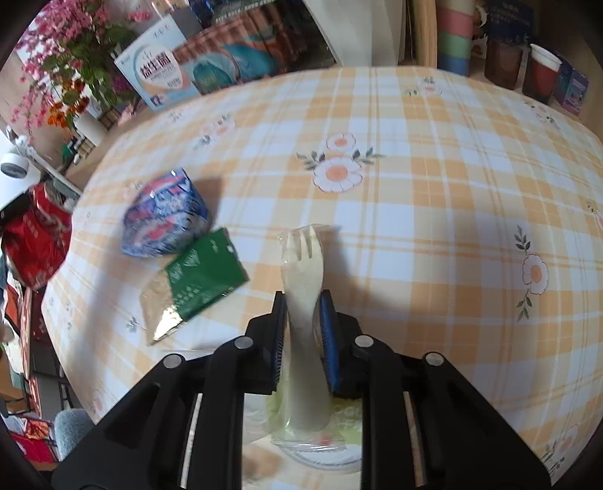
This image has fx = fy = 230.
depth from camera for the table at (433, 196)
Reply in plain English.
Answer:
The photo places the table at (433, 196) at a depth of 5.8 inches.
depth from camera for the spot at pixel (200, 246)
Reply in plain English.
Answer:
The photo places the spot at pixel (200, 246) at a depth of 6.8 inches.
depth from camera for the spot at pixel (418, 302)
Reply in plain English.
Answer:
The photo places the spot at pixel (418, 302) at a depth of 4.8 inches.
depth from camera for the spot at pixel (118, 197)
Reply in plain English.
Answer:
The photo places the spot at pixel (118, 197) at a depth of 11.1 inches.
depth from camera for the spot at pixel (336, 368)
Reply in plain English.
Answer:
The photo places the spot at pixel (336, 368) at a depth of 2.7 inches.
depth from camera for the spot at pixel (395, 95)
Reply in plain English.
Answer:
The photo places the spot at pixel (395, 95) at a depth of 8.2 inches.
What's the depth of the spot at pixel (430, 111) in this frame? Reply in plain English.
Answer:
In this image, the depth of the spot at pixel (430, 111) is roughly 7.3 inches.
